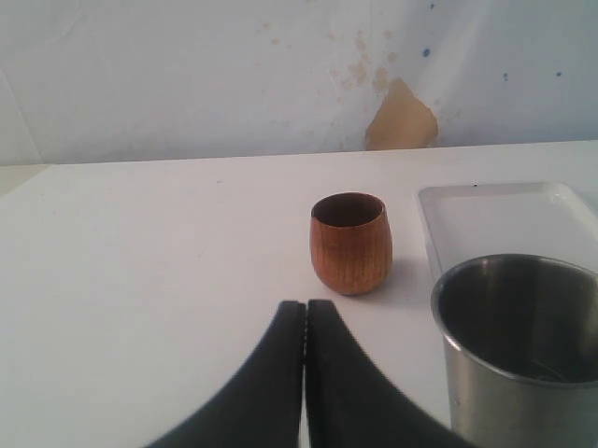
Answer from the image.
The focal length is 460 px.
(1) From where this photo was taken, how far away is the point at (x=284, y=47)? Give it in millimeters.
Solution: Roughly 699 mm.
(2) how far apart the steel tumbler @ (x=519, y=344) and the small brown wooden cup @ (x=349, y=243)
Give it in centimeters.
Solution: Roughly 14.5 cm.
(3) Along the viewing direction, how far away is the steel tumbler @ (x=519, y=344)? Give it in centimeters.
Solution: Roughly 28.2 cm.
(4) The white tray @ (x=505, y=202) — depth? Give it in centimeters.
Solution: Roughly 53.5 cm.
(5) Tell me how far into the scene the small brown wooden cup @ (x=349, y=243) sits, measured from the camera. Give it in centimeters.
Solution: Roughly 38.2 cm.
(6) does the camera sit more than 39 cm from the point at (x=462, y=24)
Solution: Yep.
